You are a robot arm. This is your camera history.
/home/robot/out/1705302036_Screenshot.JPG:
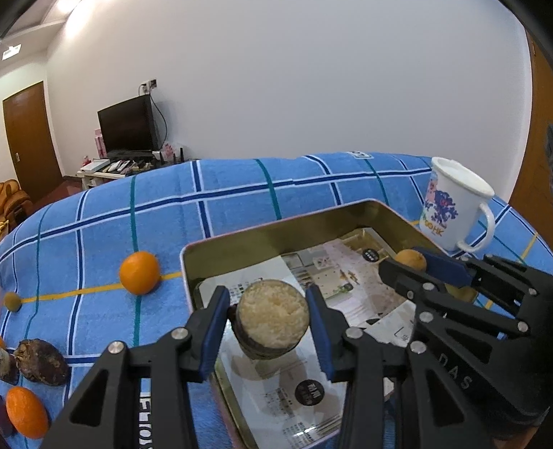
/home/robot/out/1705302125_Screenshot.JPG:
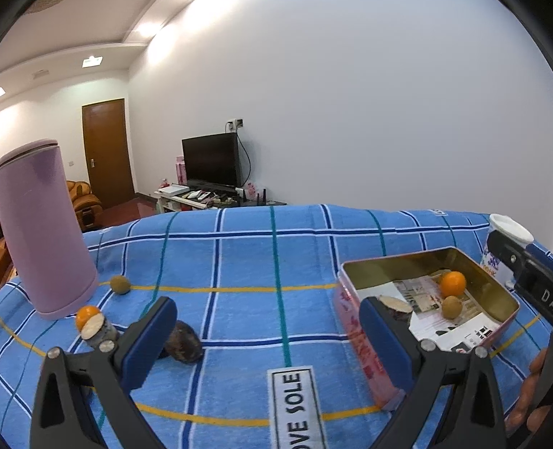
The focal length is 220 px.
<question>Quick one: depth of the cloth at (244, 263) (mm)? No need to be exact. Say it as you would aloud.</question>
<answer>Two hundred seventy-eight millimetres</answer>
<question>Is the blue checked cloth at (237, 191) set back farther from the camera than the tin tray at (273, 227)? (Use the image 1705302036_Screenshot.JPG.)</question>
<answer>Yep</answer>
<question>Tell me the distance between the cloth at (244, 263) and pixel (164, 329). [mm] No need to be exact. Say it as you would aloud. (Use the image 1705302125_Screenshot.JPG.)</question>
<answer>One hundred ninety-four millimetres</answer>
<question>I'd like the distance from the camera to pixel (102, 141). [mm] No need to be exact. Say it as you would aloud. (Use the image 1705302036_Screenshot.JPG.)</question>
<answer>One thousand five hundred thirty-three millimetres</answer>
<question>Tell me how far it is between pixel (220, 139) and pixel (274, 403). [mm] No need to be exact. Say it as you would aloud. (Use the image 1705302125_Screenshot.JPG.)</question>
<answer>One thousand seven hundred ninety-four millimetres</answer>
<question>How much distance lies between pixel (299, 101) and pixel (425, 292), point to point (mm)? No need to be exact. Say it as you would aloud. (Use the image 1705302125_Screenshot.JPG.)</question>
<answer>One thousand four hundred four millimetres</answer>
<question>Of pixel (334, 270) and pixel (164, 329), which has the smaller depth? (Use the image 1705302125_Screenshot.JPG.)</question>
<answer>Pixel (164, 329)</answer>
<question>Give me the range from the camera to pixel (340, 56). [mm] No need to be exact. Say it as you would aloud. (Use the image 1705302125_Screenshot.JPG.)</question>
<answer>One thousand eighteen millimetres</answer>
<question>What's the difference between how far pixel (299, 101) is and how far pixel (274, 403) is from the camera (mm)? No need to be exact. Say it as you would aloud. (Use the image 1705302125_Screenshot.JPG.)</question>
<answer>One thousand one hundred seventy-seven millimetres</answer>
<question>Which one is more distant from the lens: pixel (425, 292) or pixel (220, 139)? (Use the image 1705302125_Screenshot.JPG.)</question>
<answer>Pixel (220, 139)</answer>
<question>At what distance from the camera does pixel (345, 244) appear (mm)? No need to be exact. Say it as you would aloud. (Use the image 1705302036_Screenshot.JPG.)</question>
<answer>Two hundred twenty-six millimetres</answer>
